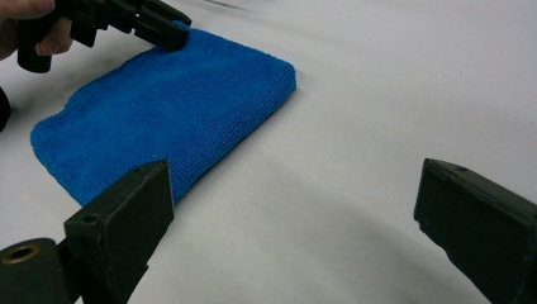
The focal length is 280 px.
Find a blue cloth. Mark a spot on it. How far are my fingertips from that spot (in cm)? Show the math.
Where the fingertips would meet: at (289, 167), depth: about 11.2 cm
Blue cloth: at (176, 105), depth: about 19.5 cm
Forward = object depth - fingertip depth = 19.5 - 11.2 = 8.3 cm
Right of the fingertips: about -7.4 cm
Down from the fingertips: about -3.9 cm
Distance = sqrt(forward^2 + right^2 + down^2) = sqrt(8.3^2 + (-7.4)^2 + (-3.9)^2) = 11.8 cm
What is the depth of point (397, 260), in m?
0.118
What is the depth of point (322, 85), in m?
0.189
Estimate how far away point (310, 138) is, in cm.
16.6
